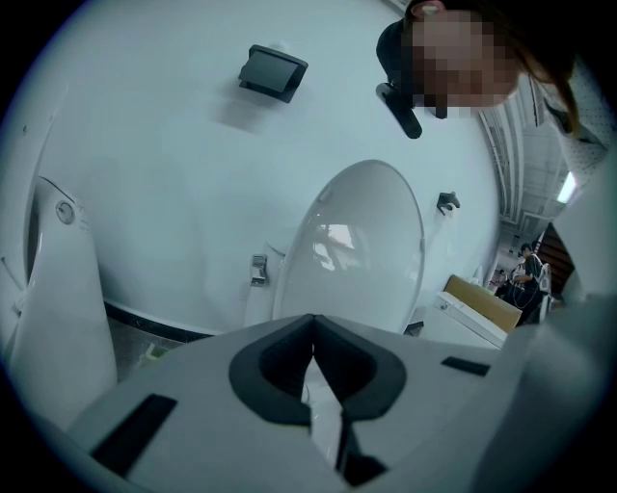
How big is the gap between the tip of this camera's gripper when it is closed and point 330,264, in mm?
116

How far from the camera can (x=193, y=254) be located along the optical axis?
0.40 meters

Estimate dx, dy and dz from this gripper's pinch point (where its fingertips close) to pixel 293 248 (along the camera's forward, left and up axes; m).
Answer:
(0.081, 0.030, 0.049)

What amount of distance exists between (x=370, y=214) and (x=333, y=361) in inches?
9.00

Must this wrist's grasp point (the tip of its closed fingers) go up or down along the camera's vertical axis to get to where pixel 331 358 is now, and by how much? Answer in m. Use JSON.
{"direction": "down", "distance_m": 0.020}

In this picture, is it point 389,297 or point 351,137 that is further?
point 351,137

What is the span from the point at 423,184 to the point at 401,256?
2.105 ft

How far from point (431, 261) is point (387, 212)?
3.267 ft

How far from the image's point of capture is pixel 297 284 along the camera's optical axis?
20.4 cm

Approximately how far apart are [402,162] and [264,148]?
0.59 metres

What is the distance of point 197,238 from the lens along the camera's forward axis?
1.288 ft

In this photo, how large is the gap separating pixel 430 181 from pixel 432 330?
96.3cm

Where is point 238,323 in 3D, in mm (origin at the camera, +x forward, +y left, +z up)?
(521, 293, -317)

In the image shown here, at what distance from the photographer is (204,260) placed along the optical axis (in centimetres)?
41.8

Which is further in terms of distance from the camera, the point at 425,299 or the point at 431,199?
the point at 425,299

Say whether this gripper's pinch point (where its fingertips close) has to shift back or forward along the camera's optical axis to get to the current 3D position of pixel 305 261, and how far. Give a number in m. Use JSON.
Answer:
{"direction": "forward", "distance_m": 0.094}

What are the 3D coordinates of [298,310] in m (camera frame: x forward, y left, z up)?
(0.210, 0.018, -0.099)

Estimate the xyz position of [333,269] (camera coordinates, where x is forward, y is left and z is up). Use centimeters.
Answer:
(22.5, -3.6, -3.7)

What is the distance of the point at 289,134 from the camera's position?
1.265 feet

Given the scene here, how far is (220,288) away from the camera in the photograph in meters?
0.46

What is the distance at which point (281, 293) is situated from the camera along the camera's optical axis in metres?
0.19

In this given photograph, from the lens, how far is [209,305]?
464 mm

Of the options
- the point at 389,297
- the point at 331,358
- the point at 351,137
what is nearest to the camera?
the point at 331,358

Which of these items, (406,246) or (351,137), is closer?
(406,246)

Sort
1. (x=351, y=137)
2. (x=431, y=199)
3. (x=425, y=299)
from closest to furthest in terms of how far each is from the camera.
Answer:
(x=351, y=137)
(x=431, y=199)
(x=425, y=299)

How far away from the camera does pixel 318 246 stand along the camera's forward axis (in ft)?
0.69

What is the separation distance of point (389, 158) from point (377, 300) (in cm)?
57.9
